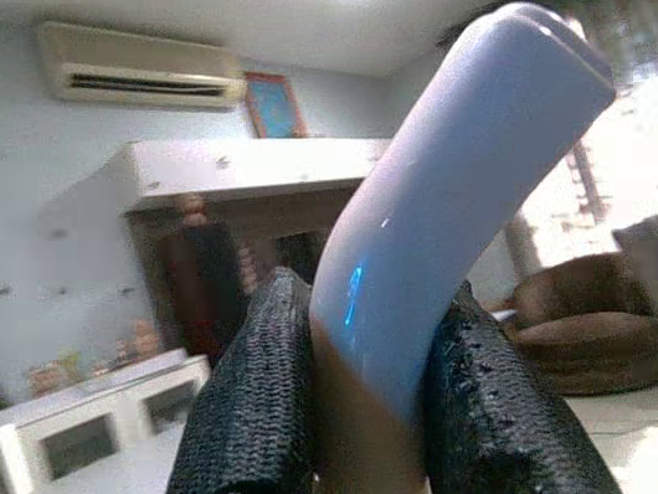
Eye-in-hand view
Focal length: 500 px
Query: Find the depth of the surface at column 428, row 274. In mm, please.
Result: 73 mm
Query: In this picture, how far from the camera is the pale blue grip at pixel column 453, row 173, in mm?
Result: 73 mm
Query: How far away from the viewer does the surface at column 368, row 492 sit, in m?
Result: 0.079 m
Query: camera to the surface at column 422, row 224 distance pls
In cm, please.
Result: 7.3 cm
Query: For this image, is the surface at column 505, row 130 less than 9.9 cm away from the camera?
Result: Yes
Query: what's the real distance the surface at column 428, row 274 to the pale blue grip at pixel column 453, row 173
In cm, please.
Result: 1.5 cm
